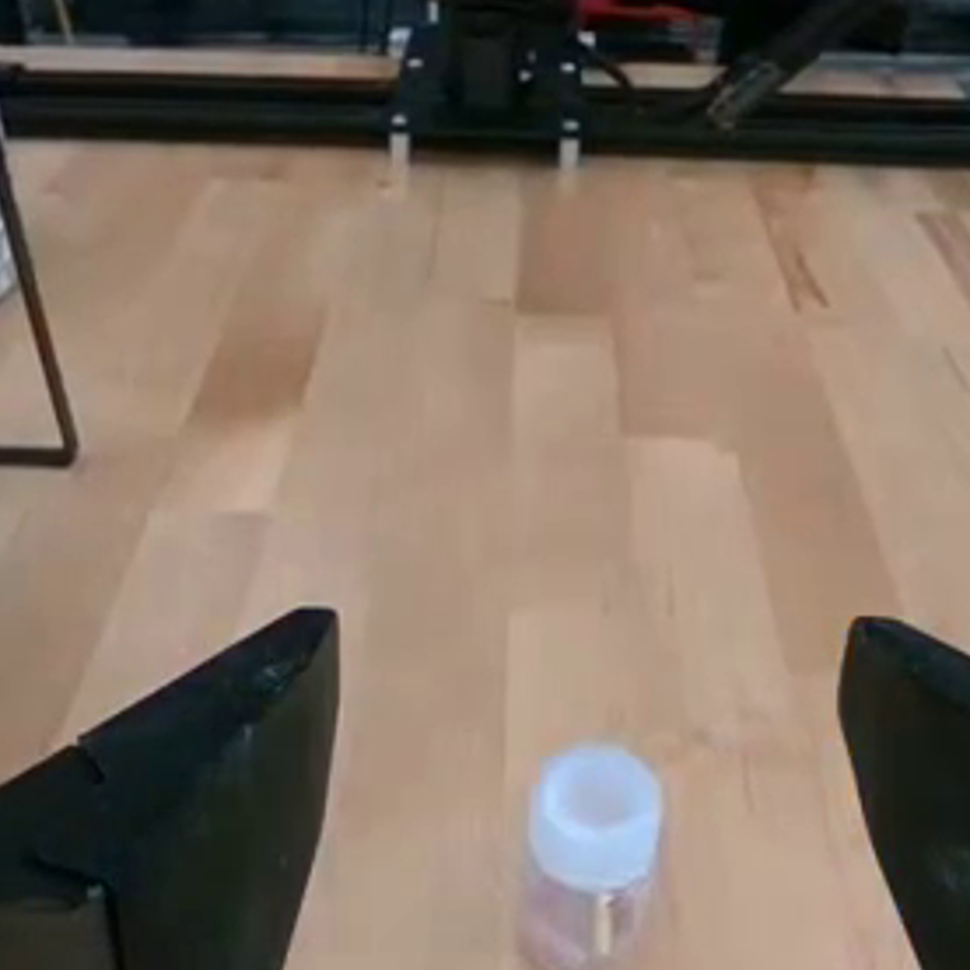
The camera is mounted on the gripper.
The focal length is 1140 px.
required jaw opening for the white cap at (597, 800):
3.1 cm.
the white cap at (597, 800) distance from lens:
27.9 cm.
